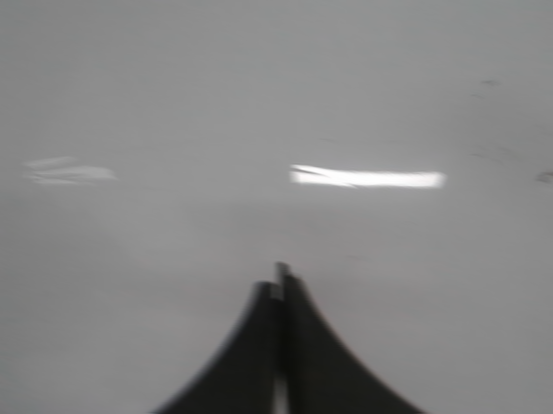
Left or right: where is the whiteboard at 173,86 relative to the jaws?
left

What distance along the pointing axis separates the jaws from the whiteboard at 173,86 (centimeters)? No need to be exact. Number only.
29

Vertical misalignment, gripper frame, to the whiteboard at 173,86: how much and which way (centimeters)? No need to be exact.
3 up

